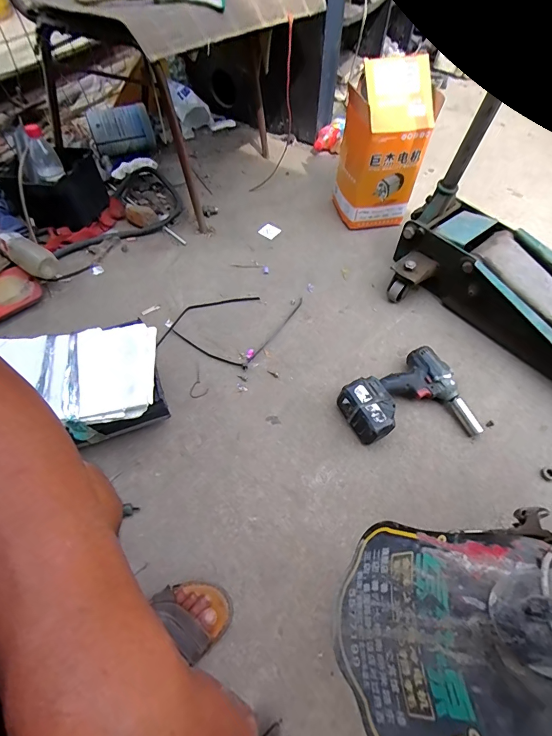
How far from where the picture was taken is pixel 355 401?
2.268ft

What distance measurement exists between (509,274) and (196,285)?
69.8 centimetres

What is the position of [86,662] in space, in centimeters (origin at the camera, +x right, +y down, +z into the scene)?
(-7.2, 11.2, 14.2)

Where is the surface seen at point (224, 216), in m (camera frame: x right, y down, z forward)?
(-0.148, -0.434, 1.072)

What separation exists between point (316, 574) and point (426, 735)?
284 mm

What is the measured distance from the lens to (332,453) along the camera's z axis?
2.350 ft

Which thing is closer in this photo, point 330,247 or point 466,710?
point 466,710

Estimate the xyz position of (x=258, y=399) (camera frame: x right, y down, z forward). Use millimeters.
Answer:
(-37, 65, 770)

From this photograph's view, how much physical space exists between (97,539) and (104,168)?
1.316 metres

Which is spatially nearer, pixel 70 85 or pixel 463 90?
pixel 70 85

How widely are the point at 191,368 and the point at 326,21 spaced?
0.952 metres

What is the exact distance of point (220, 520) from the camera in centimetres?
65.1

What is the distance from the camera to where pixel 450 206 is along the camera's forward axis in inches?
34.28

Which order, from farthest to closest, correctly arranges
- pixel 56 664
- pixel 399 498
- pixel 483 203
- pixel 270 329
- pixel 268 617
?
pixel 483 203
pixel 270 329
pixel 399 498
pixel 268 617
pixel 56 664

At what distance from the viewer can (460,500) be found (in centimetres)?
67.0

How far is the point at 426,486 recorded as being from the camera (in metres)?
0.683

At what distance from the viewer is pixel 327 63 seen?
1.056 meters

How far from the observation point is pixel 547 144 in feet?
3.969

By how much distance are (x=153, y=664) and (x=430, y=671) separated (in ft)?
1.026

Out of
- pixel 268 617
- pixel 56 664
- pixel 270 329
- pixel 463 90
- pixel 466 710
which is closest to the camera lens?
pixel 56 664

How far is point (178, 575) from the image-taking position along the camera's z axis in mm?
603

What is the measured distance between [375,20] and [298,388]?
1319mm

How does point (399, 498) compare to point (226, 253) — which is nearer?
point (399, 498)
